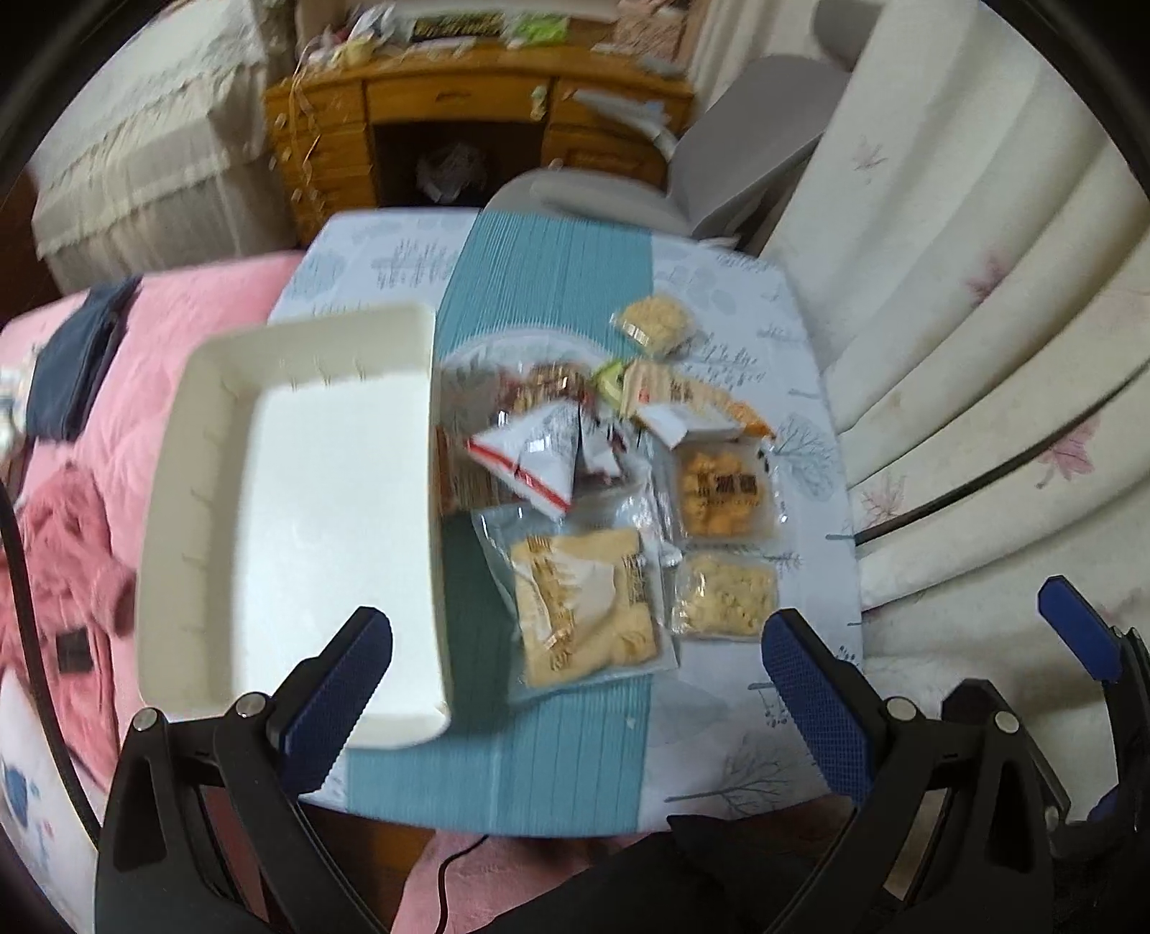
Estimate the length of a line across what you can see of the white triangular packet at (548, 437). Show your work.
Real span: about 8.1 cm
Opposite edges: (508, 488), (576, 403)
Span in pixels = sqrt((576 - 508)^2 + (488 - 403)^2) = 109 px
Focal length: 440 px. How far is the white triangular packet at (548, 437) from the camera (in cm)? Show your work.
Distance from the camera = focal length * real span / span in pixels = 440 * 8.1 / 109 = 32.7 cm
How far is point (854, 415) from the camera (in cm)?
37.8
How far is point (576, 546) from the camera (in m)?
0.30
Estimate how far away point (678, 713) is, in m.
0.30
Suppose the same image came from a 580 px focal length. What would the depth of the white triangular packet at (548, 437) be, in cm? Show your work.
Distance from the camera = focal length * real span / span in pixels = 580 * 8.1 / 109 = 43.1 cm
